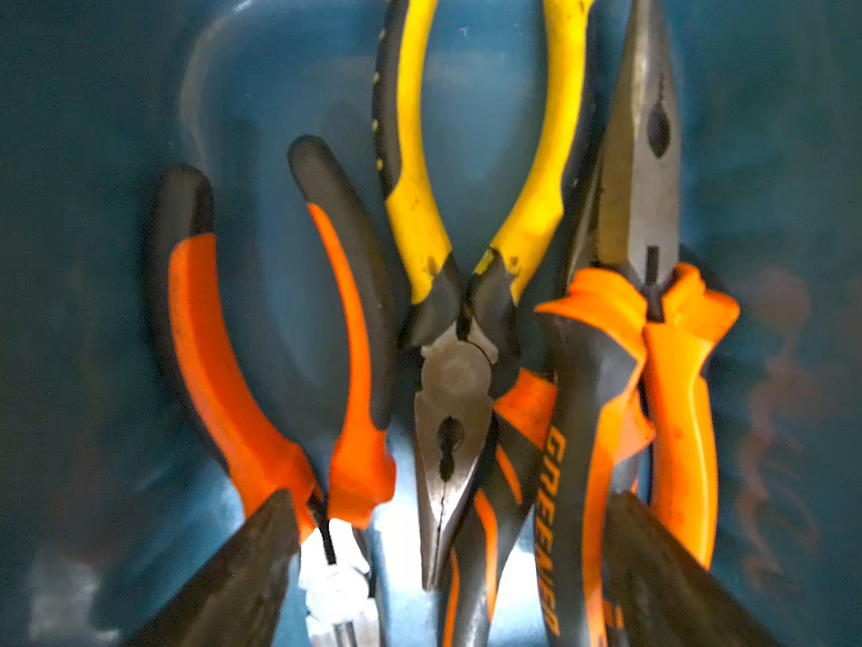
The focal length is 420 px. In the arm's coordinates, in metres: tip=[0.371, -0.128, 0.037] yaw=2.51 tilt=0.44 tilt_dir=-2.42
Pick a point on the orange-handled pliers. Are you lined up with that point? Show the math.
Orange-handled pliers: pixel (635, 327)
Spot straight below the gripper: (440, 474)
Error right in the image ≈ 0.043 m
Error up in the image ≈ 0.040 m
Image right, in the arm's axes = (cos(yaw), sin(yaw)) = (cos(2.51), sin(2.51)) = (-0.807, 0.590)
Image up, in the arm's axes = (-sin(yaw), cos(yaw)) = (-0.590, -0.807)
Move = error right * image right + error up * image up = 0.043 * (-0.807, 0.590) + 0.040 * (-0.590, -0.807) = (-0.058, -0.007) m
Target = tip + move = (0.371, -0.128) + (-0.058, -0.007) = (0.313, -0.135) m
Distance to move = sqrt((-0.058)^2 + (-0.007)^2) = 0.058 m
Lined up (within 0.02 m)? 0.058 >= 0.02, so no
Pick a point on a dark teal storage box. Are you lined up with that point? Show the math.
Dark teal storage box: pixel (66, 54)
Spot straight below the gripper: (440, 474)
Error right in the image ≈ -0.069 m
Error up in the image ≈ 0.089 m
Image right, in the arm's axes = (cos(yaw), sin(yaw)) = (cos(2.51), sin(2.51)) = (-0.807, 0.590)
Image up, in the arm's axes = (-sin(yaw), cos(yaw)) = (-0.590, -0.807)
Move = error right * image right + error up * image up = -0.069 * (-0.807, 0.590) + 0.089 * (-0.590, -0.807) = (0.003, -0.113) m
Target = tip + move = (0.371, -0.128) + (0.003, -0.113) = (0.374, -0.241) m
Distance to move = sqrt(0.003^2 + (-0.113)^2) = 0.113 m
Lined up (within 0.02 m)? 0.113 >= 0.02, so no
